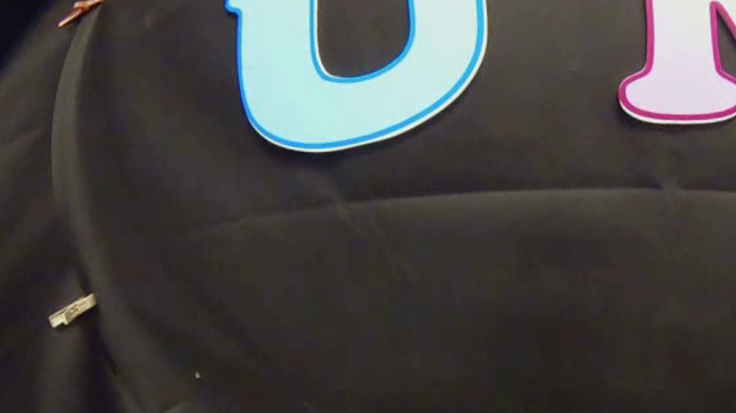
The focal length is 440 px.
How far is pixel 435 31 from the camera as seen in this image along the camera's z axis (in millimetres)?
383

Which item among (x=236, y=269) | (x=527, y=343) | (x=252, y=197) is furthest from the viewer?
(x=236, y=269)

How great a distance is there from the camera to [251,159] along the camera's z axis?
19.87 inches

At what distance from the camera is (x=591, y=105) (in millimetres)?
335

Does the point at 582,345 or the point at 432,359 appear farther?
the point at 432,359

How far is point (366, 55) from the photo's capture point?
1.371ft

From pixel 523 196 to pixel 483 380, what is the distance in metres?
0.246

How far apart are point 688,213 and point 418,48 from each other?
0.308 metres

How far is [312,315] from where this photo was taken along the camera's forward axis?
52.3cm

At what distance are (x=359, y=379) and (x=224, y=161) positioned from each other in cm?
35.4

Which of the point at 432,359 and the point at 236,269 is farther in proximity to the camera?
the point at 236,269

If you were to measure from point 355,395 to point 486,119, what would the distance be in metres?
0.422

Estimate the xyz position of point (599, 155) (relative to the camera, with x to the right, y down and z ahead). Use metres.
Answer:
(0.192, -0.058, 0.340)

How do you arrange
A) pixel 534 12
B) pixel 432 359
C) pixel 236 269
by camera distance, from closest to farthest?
1. pixel 534 12
2. pixel 432 359
3. pixel 236 269

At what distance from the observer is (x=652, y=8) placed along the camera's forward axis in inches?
11.51

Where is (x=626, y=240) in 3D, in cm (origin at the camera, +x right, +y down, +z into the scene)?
(22.9, 2.9, 34.2)

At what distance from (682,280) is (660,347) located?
0.297 feet

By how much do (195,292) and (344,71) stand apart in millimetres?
408

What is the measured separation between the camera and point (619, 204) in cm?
34.0

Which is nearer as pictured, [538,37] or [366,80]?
[538,37]

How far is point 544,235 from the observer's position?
377mm

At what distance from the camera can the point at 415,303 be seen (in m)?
0.454

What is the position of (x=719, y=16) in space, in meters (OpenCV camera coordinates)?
(0.262, -0.222, 0.264)
